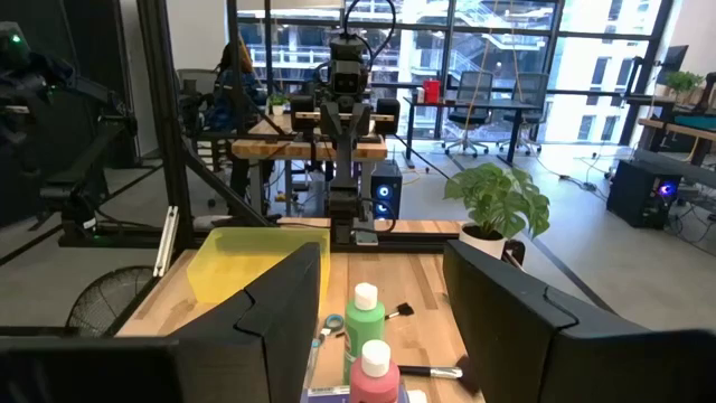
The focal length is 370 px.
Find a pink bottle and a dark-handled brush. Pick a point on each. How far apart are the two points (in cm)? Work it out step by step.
Pink bottle: pixel (374, 369), depth ≈ 34.3 cm
Dark-handled brush: pixel (404, 308), depth ≈ 66.0 cm
Offset across the image ≈ 8.0 cm
Depth offset = 66.0 - 34.3 = 31.7 cm
Distance = √(offset across the image² + depth offset²) = √(8.0² + 31.7²) = 32.7 cm
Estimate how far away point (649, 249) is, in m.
2.67
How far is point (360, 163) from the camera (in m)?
1.97
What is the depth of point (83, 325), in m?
1.24
